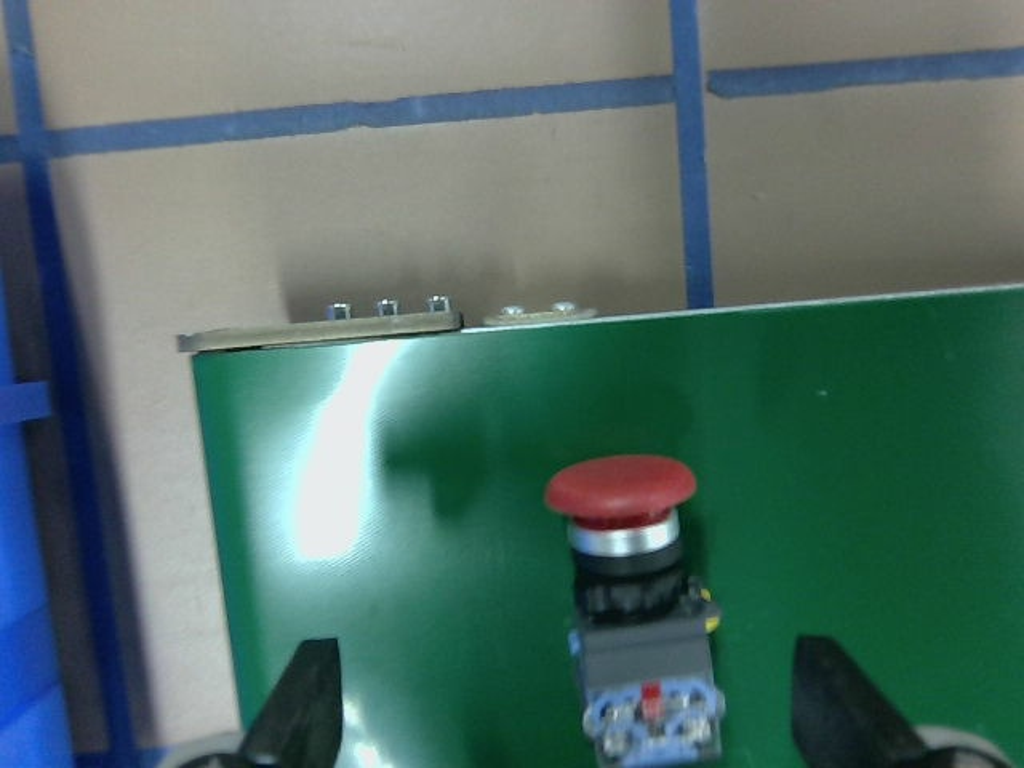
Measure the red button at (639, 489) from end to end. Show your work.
Real size ~ 4.3 cm
Opposite edges: (545, 498), (695, 485)
Apparent size = sqrt((695 - 545)**2 + (498 - 485)**2) = 151 px
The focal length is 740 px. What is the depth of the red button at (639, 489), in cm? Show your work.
Distance from the camera = focal length * real size / apparent size = 740 * 4.3 / 151 = 21.1 cm
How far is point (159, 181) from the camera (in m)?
0.273
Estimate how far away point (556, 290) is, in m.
0.277
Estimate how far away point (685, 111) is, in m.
0.271
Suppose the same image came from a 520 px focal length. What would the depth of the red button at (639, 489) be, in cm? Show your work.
Distance from the camera = focal length * real size / apparent size = 520 * 4.3 / 151 = 14.8 cm
